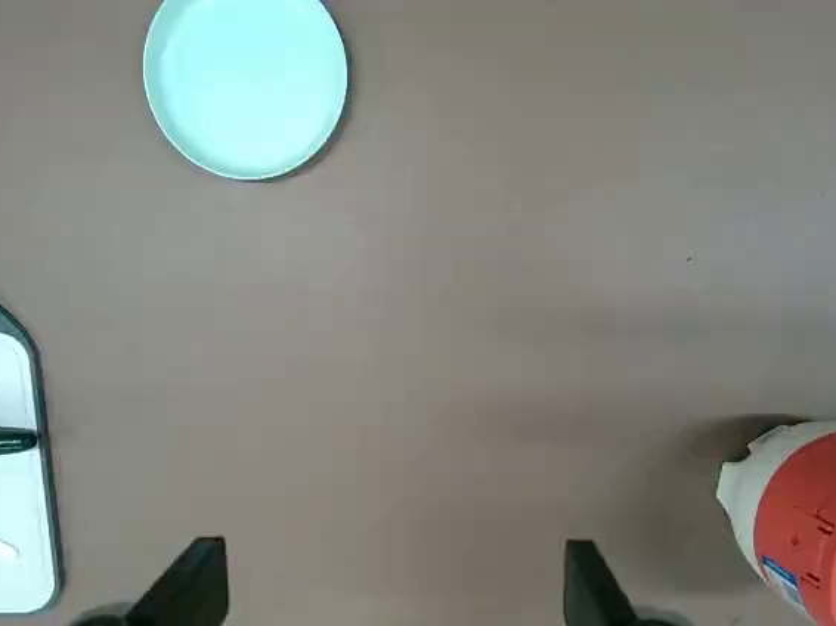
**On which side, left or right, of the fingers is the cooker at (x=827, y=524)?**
right

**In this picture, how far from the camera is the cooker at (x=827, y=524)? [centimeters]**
43.0

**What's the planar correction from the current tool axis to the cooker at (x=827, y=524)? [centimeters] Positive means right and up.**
30.6, -10.7

